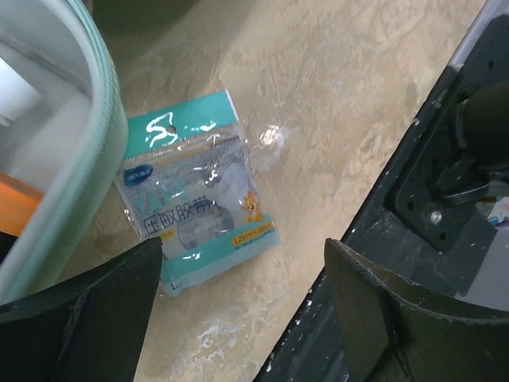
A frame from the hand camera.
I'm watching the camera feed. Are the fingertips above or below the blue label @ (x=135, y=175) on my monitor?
below

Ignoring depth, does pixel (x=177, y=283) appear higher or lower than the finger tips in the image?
lower

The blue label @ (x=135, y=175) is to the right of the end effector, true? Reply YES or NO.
NO

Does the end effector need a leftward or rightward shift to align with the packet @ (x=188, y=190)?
left

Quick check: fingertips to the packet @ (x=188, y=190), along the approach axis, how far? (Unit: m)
0.038 m

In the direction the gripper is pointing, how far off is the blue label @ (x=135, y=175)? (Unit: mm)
39 mm

